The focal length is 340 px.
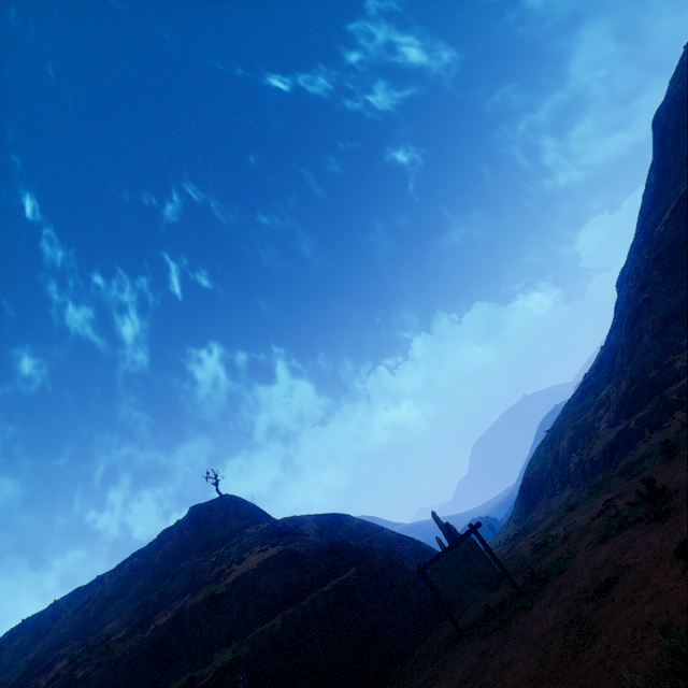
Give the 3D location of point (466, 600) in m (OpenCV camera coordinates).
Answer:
(5.64, 11.84, 15.89)

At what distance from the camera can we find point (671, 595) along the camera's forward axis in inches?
190

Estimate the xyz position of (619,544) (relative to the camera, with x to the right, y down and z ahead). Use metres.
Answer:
(6.83, 4.96, 8.52)

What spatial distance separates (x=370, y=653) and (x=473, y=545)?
18.6ft

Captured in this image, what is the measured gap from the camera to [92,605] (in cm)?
3050

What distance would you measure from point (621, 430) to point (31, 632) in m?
56.2

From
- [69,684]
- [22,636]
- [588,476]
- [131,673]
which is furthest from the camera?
[22,636]

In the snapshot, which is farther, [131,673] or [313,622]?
[131,673]

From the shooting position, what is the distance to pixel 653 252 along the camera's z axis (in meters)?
25.6

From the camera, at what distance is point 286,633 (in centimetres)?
1286

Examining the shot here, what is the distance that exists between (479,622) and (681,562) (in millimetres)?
7906

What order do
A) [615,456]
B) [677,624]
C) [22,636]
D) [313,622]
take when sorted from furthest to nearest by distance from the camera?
[22,636] > [615,456] > [313,622] > [677,624]

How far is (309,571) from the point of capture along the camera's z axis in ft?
58.7

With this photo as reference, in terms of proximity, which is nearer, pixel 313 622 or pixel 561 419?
pixel 313 622

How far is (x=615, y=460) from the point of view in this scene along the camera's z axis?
71.1 feet

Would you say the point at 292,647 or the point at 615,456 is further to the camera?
the point at 615,456

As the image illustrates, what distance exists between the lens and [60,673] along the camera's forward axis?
19.4m

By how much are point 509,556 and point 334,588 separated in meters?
13.2

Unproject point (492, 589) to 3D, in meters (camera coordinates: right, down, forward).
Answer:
(6.20, 10.23, 14.32)

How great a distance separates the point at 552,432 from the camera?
4541cm

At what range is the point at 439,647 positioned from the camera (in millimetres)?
11375

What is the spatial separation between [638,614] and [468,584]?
7451mm

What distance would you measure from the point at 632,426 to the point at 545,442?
28.5 metres
